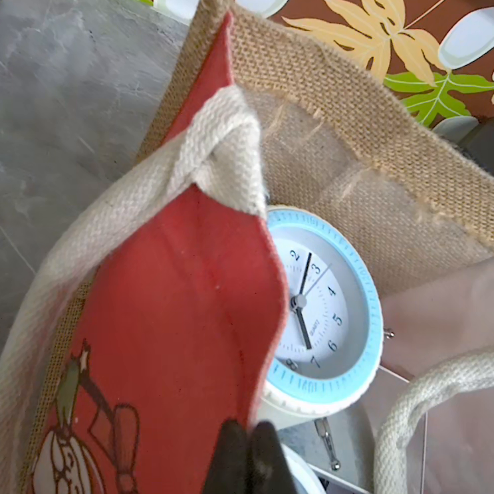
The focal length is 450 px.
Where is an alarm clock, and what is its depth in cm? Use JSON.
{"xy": [329, 351], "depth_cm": 18.9}
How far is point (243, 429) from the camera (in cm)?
9.2
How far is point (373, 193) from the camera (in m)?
0.220
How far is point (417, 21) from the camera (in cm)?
60.5
